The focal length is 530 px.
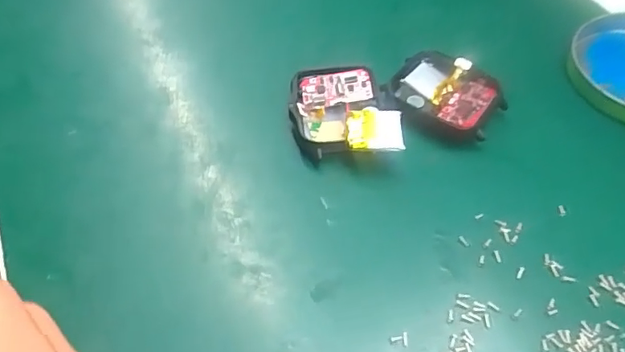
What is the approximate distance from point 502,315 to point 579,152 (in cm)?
8.7

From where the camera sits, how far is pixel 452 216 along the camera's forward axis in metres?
0.202

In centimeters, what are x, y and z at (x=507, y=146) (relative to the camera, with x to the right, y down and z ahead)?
(8.1, -1.2, 22.2)

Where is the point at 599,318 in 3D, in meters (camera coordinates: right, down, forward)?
(0.096, 0.048, 0.178)

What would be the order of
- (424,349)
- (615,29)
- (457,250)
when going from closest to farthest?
(424,349)
(457,250)
(615,29)

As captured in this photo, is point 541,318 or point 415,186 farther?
point 415,186

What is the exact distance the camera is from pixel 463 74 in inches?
9.21

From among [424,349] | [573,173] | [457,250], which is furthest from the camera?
[573,173]

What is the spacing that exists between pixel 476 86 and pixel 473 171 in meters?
0.040

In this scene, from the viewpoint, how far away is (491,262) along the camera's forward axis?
190mm

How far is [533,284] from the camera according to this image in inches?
7.30

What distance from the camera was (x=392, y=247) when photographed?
195 millimetres

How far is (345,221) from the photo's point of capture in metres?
0.203

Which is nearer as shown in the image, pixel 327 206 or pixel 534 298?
pixel 534 298

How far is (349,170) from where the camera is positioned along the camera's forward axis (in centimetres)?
21.4

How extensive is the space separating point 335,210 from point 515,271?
0.068 meters

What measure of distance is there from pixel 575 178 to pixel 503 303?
2.71 inches

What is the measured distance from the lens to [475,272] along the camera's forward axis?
188 mm

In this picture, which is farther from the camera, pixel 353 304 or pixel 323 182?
pixel 323 182

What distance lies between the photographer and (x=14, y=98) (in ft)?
0.796

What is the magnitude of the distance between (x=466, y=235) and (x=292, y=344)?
7.5cm

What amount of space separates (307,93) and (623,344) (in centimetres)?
14.8

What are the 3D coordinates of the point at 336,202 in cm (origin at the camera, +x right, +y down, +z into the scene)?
(0.9, 1.0, 20.7)
